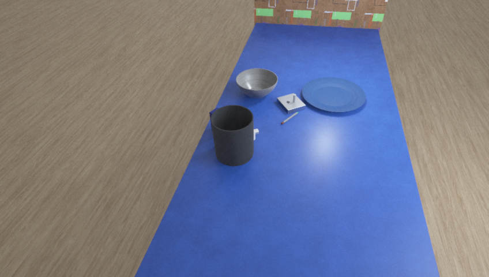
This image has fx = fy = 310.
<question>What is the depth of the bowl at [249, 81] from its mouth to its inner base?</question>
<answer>69 mm.</answer>
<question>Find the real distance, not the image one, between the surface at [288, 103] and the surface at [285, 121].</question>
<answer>103 mm.</answer>
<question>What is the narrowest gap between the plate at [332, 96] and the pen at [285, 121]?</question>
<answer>62 mm.</answer>
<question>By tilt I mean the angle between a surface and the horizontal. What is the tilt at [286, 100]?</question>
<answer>4°.</answer>
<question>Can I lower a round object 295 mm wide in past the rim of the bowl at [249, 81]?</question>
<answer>No.</answer>
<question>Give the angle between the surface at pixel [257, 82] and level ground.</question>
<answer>47°.</answer>
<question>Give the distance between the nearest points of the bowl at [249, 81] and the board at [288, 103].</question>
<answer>35 mm.</answer>
